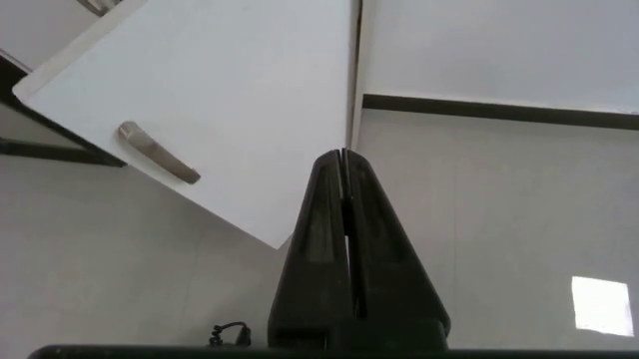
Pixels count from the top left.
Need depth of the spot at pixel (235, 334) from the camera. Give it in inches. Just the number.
32.4

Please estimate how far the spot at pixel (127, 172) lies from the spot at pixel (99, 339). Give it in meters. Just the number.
0.475

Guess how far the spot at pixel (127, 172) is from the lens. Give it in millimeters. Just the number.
1010

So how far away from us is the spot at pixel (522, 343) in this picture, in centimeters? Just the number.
76.6

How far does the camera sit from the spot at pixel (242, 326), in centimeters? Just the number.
82.9

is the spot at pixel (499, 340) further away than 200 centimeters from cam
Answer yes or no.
no

